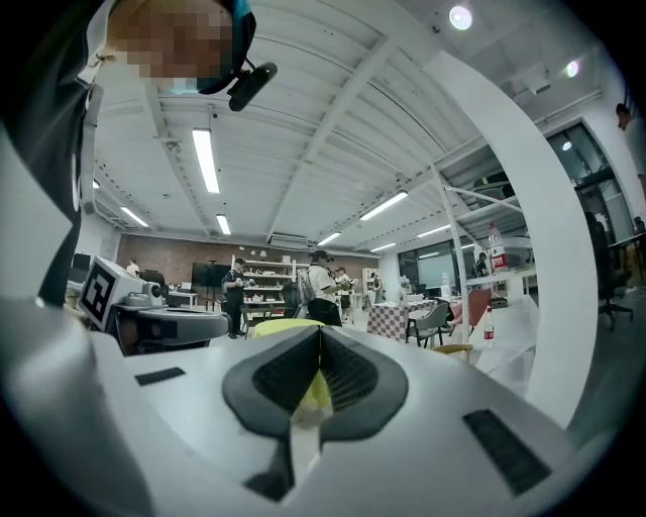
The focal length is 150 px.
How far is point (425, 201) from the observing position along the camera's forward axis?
127.70 inches

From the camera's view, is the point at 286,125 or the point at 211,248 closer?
the point at 286,125

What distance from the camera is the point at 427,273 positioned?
16.555ft

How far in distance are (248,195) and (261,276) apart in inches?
109.87

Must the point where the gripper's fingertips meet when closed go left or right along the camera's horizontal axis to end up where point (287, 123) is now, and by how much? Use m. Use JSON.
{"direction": "left", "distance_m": 0.445}

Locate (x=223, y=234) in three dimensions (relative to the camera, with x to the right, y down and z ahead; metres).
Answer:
(-3.539, -0.718, 4.896)

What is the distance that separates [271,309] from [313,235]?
3297 millimetres

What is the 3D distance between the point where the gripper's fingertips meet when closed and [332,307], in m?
1.659

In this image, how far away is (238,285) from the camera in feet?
9.342

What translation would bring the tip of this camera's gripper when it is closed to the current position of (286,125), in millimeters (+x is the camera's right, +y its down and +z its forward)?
(-457, -1692, 1470)

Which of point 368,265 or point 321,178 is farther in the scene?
point 368,265

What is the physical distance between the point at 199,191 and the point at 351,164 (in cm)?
310.9

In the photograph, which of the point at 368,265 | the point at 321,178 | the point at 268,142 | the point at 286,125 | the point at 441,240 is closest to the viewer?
the point at 286,125

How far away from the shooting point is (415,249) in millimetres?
5225

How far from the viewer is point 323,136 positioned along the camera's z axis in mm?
1569

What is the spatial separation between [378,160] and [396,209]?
1903 mm

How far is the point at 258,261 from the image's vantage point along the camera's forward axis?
517.1cm

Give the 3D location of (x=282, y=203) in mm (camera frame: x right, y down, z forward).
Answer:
(-859, -1089, 3096)

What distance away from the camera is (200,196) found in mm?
2757

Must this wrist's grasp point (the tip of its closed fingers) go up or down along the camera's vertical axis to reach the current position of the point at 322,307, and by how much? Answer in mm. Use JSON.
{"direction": "down", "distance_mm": 530}

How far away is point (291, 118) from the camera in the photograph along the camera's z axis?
1.482 meters

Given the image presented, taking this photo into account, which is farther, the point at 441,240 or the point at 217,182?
the point at 441,240

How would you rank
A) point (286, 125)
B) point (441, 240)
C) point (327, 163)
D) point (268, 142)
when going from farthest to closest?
1. point (441, 240)
2. point (327, 163)
3. point (268, 142)
4. point (286, 125)

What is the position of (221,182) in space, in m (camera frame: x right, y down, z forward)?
(-1.946, -1.398, 2.475)

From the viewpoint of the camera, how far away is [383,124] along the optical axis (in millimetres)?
1539

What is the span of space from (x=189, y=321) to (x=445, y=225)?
17.870 feet

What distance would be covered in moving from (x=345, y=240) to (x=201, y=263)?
5205 millimetres
